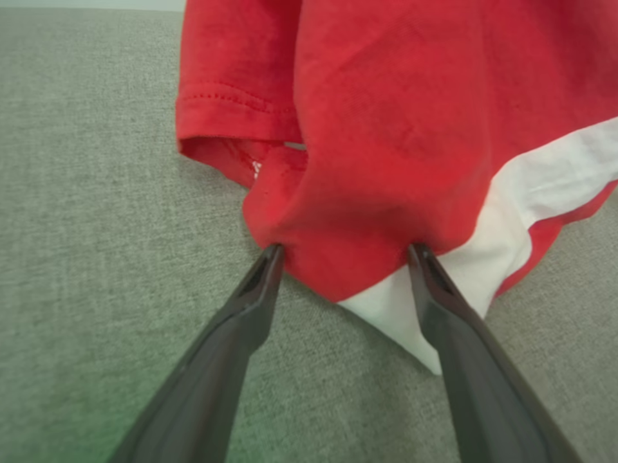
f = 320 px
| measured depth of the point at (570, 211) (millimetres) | 140 |
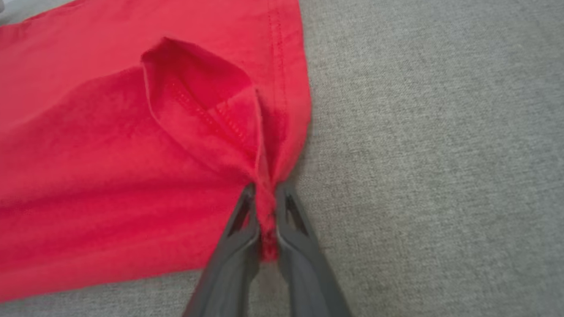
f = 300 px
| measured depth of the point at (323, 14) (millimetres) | 170 |
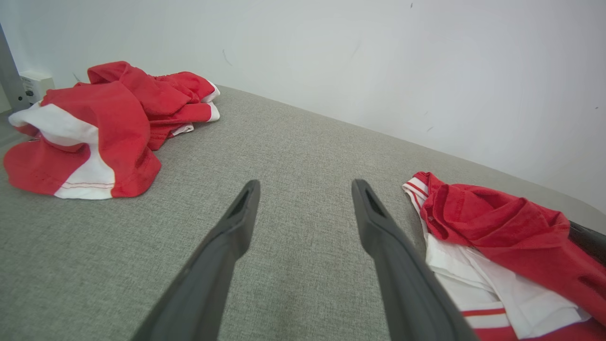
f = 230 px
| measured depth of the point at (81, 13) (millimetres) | 558 |
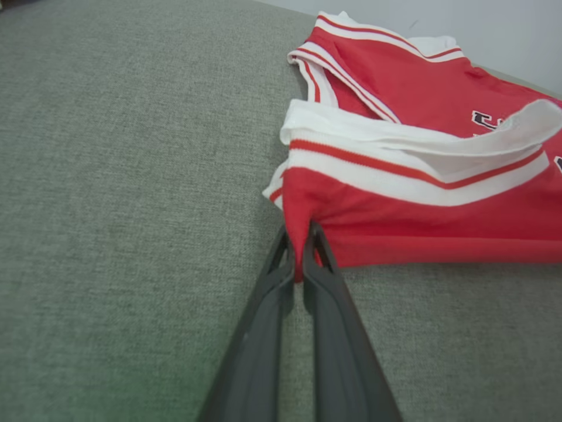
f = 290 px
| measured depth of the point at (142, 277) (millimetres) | 105 |
